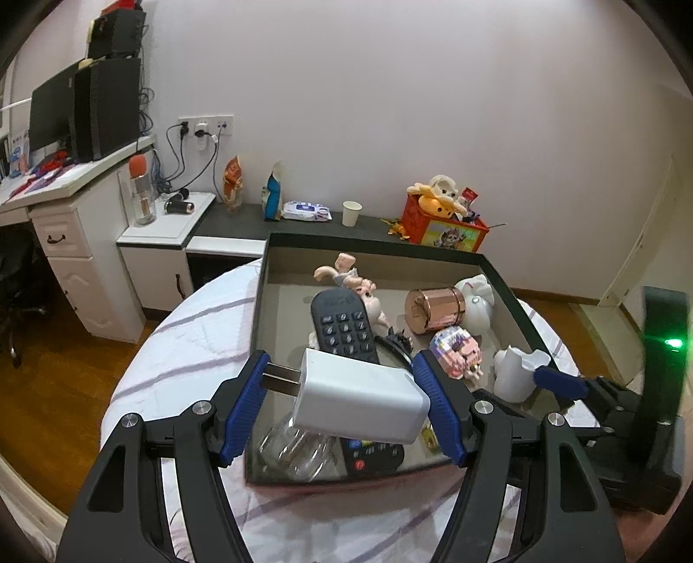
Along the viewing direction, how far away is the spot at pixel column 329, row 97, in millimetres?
Approximately 832 mm.
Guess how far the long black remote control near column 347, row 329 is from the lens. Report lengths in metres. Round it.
That's 0.20 m.
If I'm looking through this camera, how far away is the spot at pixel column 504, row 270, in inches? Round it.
Somewhere near 59 in.
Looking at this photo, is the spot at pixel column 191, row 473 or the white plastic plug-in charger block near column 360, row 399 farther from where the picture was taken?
The white plastic plug-in charger block near column 360, row 399 is further.
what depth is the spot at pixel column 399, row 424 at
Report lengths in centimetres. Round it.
Its depth is about 9 cm.
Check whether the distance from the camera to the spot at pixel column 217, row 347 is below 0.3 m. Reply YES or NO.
YES
